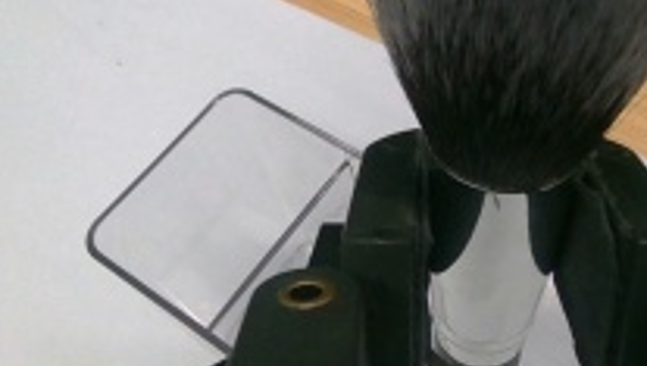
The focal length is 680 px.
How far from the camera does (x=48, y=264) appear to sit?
31.0cm

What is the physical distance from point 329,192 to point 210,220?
3.4cm

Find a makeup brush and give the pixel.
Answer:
[514,98]

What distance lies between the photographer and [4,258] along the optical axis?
12.41 inches

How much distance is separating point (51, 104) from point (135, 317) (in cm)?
12.8

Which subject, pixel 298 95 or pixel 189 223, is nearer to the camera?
pixel 189 223

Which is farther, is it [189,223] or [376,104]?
[376,104]

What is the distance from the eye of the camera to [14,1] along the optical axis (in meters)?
0.401

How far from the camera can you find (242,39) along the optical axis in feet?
1.172

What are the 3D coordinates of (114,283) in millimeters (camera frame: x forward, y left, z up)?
(299, 84, -41)

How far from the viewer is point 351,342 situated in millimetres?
65

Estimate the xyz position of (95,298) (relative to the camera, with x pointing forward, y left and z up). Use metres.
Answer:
(0.297, 0.091, -0.047)

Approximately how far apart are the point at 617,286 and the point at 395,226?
0.027 meters

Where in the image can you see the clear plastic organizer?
[201,217]

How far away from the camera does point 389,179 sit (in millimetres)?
91

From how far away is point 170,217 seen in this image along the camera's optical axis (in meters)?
0.197

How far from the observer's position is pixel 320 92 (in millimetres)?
329

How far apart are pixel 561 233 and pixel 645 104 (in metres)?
0.258

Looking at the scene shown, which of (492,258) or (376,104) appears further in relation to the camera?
(376,104)
